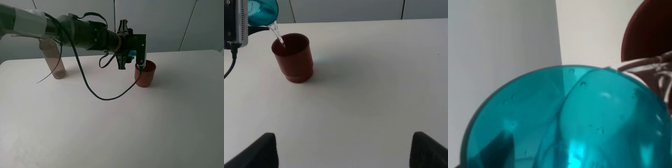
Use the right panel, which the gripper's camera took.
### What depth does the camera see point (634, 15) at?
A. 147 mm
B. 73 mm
A. 147 mm

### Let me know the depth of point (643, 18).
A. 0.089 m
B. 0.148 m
B. 0.148 m

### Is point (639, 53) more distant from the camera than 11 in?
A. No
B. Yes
A. No

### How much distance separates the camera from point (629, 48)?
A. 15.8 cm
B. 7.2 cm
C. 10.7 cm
A. 15.8 cm

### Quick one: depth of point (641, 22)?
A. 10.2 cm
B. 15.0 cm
B. 15.0 cm

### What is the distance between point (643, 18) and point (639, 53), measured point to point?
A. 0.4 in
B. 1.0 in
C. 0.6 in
B. 1.0 in

